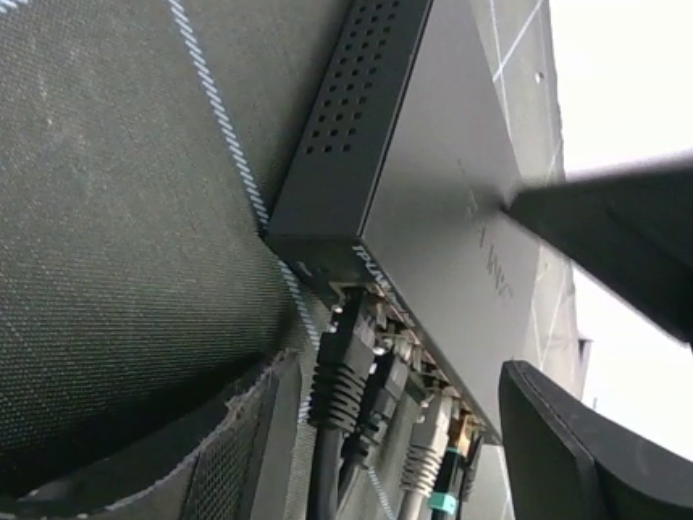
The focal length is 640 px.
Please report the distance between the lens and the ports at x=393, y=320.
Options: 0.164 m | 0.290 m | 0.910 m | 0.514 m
0.164 m

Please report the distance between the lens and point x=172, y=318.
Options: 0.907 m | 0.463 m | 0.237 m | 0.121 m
0.121 m

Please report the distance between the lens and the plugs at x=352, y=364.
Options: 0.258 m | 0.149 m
0.149 m

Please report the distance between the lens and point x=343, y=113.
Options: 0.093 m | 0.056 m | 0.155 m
0.155 m

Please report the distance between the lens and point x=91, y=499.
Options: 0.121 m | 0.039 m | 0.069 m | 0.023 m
0.069 m

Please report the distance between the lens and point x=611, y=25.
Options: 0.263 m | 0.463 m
0.463 m

